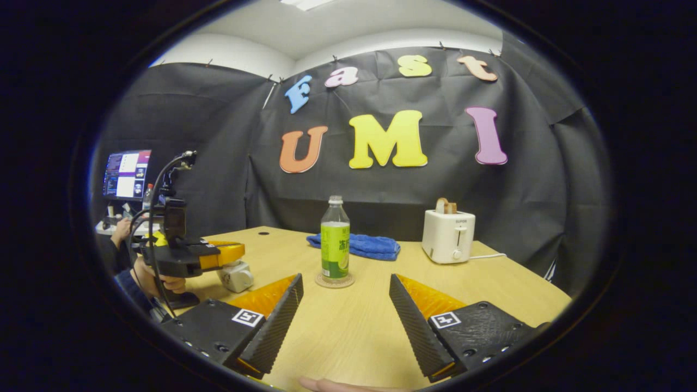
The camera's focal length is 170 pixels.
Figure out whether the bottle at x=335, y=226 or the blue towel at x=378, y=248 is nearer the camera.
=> bottle
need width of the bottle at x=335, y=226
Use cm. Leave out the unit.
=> 5.7
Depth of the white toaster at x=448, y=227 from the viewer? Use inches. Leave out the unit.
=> 16.2
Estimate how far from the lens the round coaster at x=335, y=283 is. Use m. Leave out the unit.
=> 0.340
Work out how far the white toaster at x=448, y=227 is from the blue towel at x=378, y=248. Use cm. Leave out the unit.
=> 23.3
